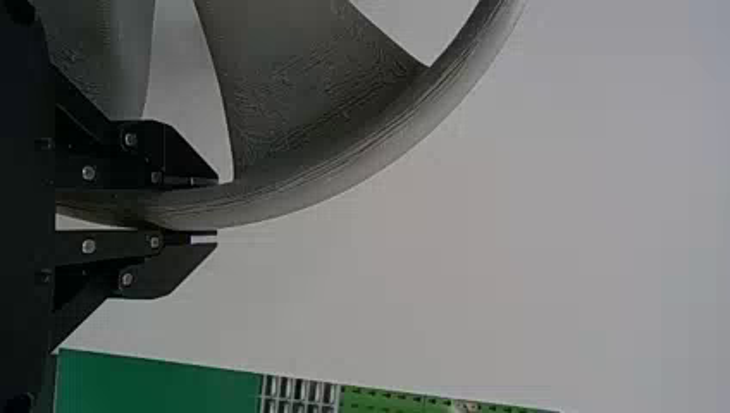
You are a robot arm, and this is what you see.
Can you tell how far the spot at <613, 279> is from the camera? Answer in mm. 314
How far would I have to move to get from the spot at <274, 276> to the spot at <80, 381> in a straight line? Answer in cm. 22.7
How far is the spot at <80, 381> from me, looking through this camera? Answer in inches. 14.0
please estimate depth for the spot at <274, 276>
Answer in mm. 322
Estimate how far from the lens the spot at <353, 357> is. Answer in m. 0.323
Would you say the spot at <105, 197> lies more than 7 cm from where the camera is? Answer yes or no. yes
